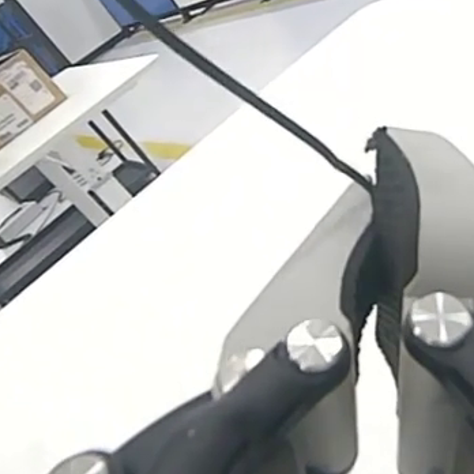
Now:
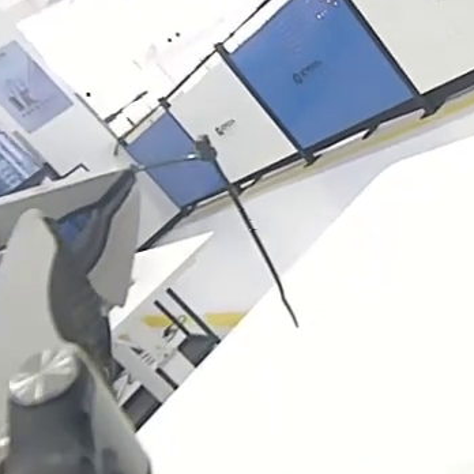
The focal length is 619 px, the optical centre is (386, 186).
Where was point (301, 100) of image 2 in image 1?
out of view
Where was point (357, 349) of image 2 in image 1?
[327, 203]
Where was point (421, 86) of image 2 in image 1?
out of view
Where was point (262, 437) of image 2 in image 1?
[208, 288]
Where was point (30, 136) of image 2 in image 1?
out of view
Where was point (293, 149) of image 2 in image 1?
out of view
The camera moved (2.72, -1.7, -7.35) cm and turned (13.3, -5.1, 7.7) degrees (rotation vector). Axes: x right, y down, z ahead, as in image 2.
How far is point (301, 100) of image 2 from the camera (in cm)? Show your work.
Same point in image 1: out of view, so can't triangulate
Depth by eye ~ 387.4 cm
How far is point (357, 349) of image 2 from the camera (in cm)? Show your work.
Same point in image 1: (327, 203)
Lens distortion: small
With the camera's turn undone = (327, 203) rotated by (-13.3, 5.1, -7.7) degrees = (394, 354)
Disparity in x = 394 - 357 = 37 px
Pixels from centre = 394 - 386 = 8 px
Depth = (focal length * move right - pixels from centre * move ahead) / disparity = (619 * 2.72 - 8 * (-7.35)) / 37 = (1683.68 - (-58.8)) / 37 = 1742.48 / 37 = 47.1 cm
